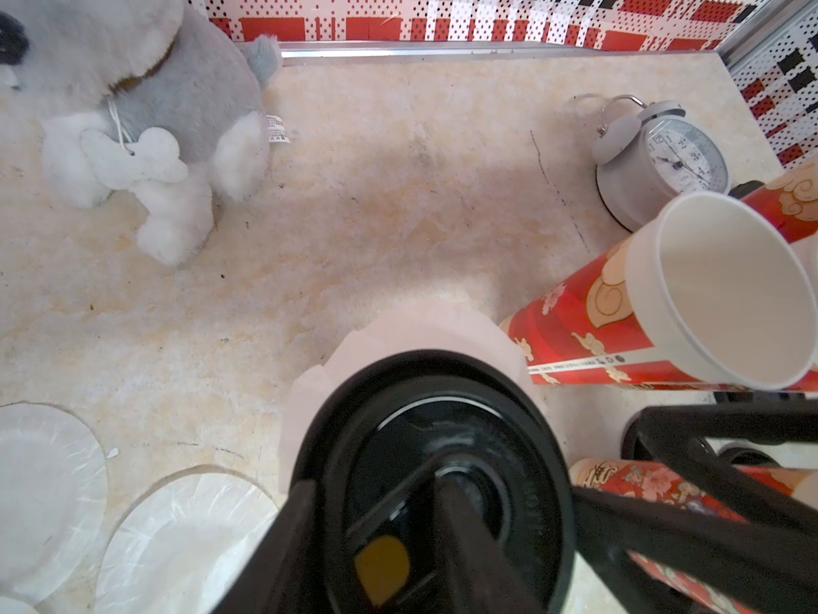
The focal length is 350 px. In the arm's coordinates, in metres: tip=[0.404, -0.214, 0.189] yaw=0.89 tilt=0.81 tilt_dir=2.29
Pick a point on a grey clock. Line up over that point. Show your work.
Grey clock: pixel (664, 153)
Going straight down, the gripper lands at: (374, 498)
Error right in the picture ≈ 0.321 m
Error up in the picture ≈ 0.261 m
Picture right, in the arm's axes = (cos(yaw), sin(yaw)) = (cos(0.89), sin(0.89)) = (0.629, 0.777)
Picture up, in the arm's axes = (-sin(yaw), cos(yaw)) = (-0.777, 0.629)
Move = error right · picture right + error up · picture up = 0.321 · (0.629, 0.777) + 0.261 · (-0.777, 0.629) = (-0.001, 0.414) m
New position = tip + move = (0.404, -0.214) + (-0.001, 0.414) = (0.403, 0.200) m
Distance to move = √((-0.001)² + 0.414²) = 0.414 m
Lined up to begin with (within 0.02 m)? 0.414 ≥ 0.02, so no
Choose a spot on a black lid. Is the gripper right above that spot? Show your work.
Black lid: pixel (505, 425)
Going straight down, the gripper lands at: (374, 498)
Error right in the picture ≈ 0.039 m
Error up in the picture ≈ 0.017 m
Picture right, in the arm's axes = (cos(yaw), sin(yaw)) = (cos(0.89), sin(0.89)) = (0.629, 0.777)
Picture up, in the arm's axes = (-sin(yaw), cos(yaw)) = (-0.777, 0.629)
Move = error right · picture right + error up · picture up = 0.039 · (0.629, 0.777) + 0.017 · (-0.777, 0.629) = (0.011, 0.041) m
New position = tip + move = (0.404, -0.214) + (0.011, 0.041) = (0.415, -0.173) m
Distance to move = √(0.011² + 0.041²) = 0.042 m
Lined up (within 0.02 m)? 0.042 ≥ 0.02, so no
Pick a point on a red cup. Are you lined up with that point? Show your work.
Red cup: pixel (595, 329)
Going straight down, the gripper lands at: (374, 498)
Error right in the picture ≈ 0.134 m
Error up in the picture ≈ 0.065 m
Picture right, in the arm's axes = (cos(yaw), sin(yaw)) = (cos(0.89), sin(0.89)) = (0.629, 0.777)
Picture up, in the arm's axes = (-sin(yaw), cos(yaw)) = (-0.777, 0.629)
Move = error right · picture right + error up · picture up = 0.134 · (0.629, 0.777) + 0.065 · (-0.777, 0.629) = (0.034, 0.145) m
New position = tip + move = (0.404, -0.214) + (0.034, 0.145) = (0.438, -0.069) m
Distance to move = √(0.034² + 0.145²) = 0.149 m
Lined up (within 0.02 m)? 0.149 ≥ 0.02, so no
